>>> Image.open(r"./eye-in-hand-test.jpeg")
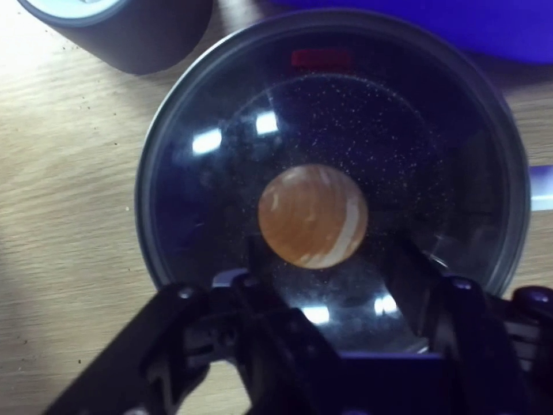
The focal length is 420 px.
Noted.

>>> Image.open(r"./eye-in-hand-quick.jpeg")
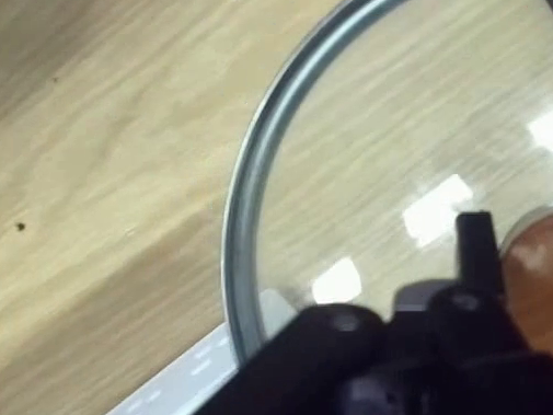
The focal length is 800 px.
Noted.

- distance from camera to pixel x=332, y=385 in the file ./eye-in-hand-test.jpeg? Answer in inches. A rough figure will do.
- 3 inches
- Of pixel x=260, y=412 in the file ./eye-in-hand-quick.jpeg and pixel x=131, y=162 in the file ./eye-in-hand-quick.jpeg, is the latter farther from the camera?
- Yes
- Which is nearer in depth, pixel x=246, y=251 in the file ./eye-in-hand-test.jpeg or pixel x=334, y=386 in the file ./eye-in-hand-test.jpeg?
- Pixel x=334, y=386 in the file ./eye-in-hand-test.jpeg
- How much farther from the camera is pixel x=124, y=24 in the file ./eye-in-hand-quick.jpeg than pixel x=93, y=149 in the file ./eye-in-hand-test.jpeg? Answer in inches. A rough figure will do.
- 2 inches
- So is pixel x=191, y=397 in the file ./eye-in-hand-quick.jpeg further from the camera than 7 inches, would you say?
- Yes
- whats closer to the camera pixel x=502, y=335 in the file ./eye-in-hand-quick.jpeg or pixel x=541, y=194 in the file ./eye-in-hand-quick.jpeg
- Pixel x=502, y=335 in the file ./eye-in-hand-quick.jpeg
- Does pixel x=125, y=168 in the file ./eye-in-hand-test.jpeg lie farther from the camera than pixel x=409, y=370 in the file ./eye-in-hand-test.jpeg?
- Yes
